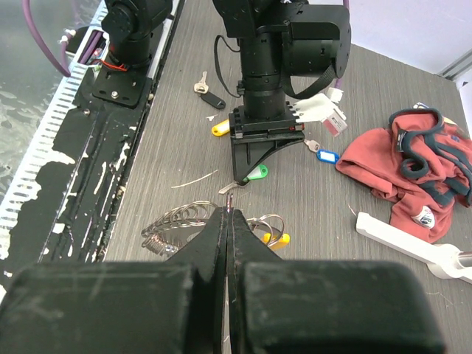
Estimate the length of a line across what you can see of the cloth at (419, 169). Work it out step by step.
Actual size ~ 19.0 cm
Edge pixels: (379, 128), (453, 204)
Size in pixels = sqrt((453 - 379)**2 + (204 - 128)**2) = 106 px
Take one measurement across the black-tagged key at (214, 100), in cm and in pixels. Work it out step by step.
Actual size ~ 4.1 cm
Edge pixels: (204, 94), (224, 107)
Size in pixels = sqrt((224 - 204)**2 + (107 - 94)**2) = 24 px
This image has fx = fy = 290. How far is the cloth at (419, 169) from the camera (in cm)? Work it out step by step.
Depth = focal length * actual size / size in pixels = 290 * 19.0 / 106 = 52.0 cm
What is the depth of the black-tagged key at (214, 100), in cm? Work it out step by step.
Depth = focal length * actual size / size in pixels = 290 * 4.1 / 24 = 49.5 cm
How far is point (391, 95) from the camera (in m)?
0.65
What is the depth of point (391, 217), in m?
0.51
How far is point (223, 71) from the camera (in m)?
0.54
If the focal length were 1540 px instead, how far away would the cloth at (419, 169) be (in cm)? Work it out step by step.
Depth = focal length * actual size / size in pixels = 1540 * 19.0 / 106 = 276.0 cm
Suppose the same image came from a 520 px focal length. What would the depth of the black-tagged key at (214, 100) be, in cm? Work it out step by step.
Depth = focal length * actual size / size in pixels = 520 * 4.1 / 24 = 88.8 cm
